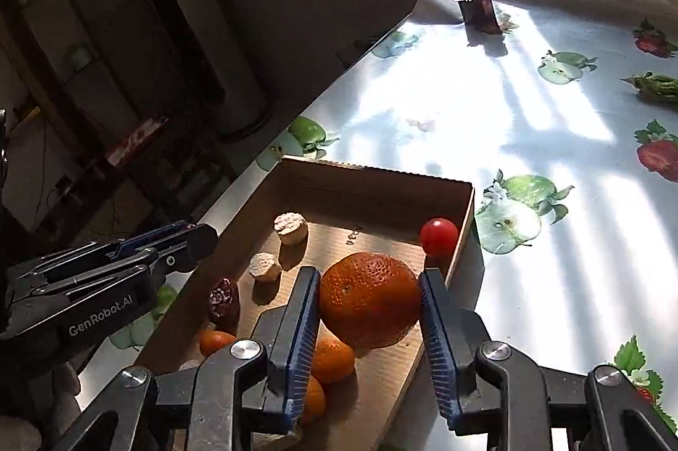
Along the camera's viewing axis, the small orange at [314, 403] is 209 mm out.
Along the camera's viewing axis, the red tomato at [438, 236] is 281 mm out.
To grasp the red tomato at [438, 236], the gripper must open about 29 mm.
